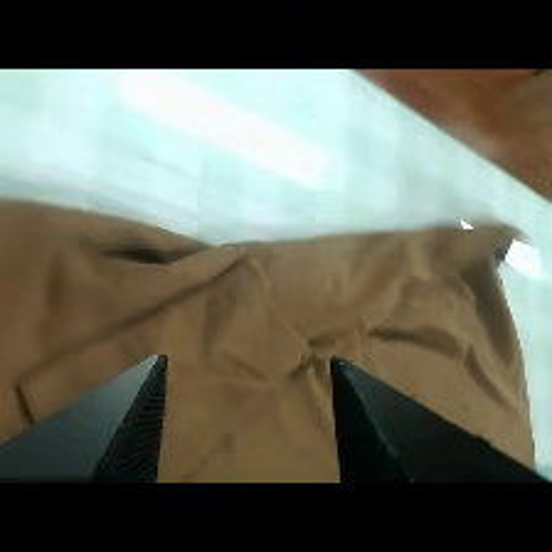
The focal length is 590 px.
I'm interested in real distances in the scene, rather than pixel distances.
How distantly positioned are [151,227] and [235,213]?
0.241 feet

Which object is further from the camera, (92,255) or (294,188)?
(294,188)

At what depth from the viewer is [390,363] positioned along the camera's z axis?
0.517 m

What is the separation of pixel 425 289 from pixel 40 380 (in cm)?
37.7

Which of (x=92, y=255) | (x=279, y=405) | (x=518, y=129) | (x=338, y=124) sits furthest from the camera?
(x=518, y=129)

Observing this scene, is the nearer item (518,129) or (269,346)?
(269,346)

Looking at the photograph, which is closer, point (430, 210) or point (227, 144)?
point (227, 144)

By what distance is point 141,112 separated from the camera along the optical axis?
1.286ft

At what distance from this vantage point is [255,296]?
0.424 m

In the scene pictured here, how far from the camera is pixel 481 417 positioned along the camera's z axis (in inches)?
23.20

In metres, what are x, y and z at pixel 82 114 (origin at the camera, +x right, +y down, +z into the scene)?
(-0.107, -0.105, 0.363)

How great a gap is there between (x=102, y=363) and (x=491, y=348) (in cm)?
43.9

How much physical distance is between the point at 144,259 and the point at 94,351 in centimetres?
6.7

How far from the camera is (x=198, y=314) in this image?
15.32 inches

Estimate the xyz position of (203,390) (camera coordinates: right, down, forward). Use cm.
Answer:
(-3.5, 6.8, 38.1)

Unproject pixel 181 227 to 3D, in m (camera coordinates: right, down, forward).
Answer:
(-0.051, -0.039, 0.396)

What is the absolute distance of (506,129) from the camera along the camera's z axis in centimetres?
67.2

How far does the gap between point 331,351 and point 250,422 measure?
10.1 centimetres

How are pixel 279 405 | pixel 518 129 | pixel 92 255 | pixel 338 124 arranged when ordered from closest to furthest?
pixel 92 255
pixel 279 405
pixel 338 124
pixel 518 129

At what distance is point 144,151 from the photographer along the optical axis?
15.27 inches

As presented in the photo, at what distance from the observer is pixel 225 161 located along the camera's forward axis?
0.433 metres

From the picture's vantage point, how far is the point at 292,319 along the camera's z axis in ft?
1.464

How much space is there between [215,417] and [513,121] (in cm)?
49.6
